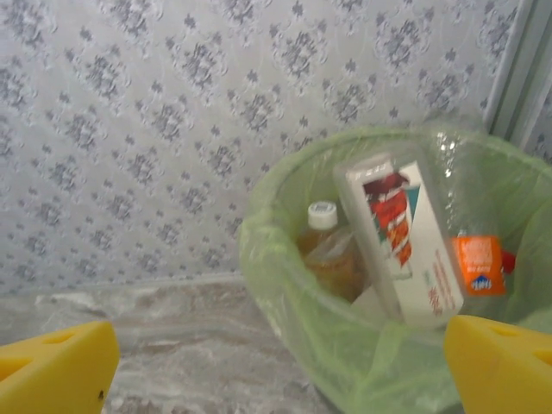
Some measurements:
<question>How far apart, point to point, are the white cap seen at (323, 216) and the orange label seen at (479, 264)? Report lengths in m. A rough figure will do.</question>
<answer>About 0.14m apart.</answer>
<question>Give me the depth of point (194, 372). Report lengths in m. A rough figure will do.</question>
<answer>Looks like 0.48m.</answer>
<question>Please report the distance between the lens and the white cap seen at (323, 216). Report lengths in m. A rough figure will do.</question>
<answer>Depth: 0.34m.</answer>
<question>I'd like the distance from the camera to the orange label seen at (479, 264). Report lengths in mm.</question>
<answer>Roughly 282mm.</answer>
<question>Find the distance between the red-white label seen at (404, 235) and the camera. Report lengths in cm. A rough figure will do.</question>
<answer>Somewhere near 22cm.</answer>
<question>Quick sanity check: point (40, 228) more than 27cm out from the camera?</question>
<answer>yes</answer>
